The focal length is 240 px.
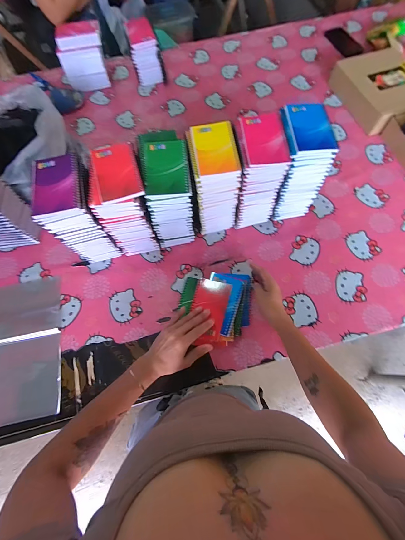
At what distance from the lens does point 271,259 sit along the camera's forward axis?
2.110ft

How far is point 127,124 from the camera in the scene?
0.851 meters

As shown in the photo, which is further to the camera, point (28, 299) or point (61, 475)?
point (28, 299)

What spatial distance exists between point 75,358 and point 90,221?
12.78 inches

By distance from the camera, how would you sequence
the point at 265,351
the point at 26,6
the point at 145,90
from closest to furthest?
the point at 265,351 < the point at 145,90 < the point at 26,6

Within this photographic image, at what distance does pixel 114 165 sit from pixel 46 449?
19.13 inches

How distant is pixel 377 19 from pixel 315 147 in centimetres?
115.0

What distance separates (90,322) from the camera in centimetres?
60.2

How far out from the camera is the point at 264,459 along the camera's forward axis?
24.6cm

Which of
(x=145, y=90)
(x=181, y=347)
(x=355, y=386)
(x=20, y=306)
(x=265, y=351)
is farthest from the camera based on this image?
(x=355, y=386)

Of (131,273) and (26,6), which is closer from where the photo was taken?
(131,273)

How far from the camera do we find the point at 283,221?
2.241 ft

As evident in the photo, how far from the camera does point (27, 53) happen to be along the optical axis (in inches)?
72.61

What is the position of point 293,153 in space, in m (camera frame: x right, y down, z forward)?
(0.180, -0.230, 0.482)

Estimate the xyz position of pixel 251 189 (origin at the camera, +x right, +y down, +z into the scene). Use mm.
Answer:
(108, -178, 539)

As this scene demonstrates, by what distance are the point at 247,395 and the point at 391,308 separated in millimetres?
452

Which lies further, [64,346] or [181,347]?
[64,346]

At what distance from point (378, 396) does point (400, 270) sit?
1.140m

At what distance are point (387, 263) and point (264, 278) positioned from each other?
1.163ft

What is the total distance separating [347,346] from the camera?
147.9cm

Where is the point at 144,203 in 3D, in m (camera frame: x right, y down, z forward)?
(-0.116, -0.133, 0.486)

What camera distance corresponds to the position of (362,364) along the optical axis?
1406 mm

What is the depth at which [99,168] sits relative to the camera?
0.476 metres
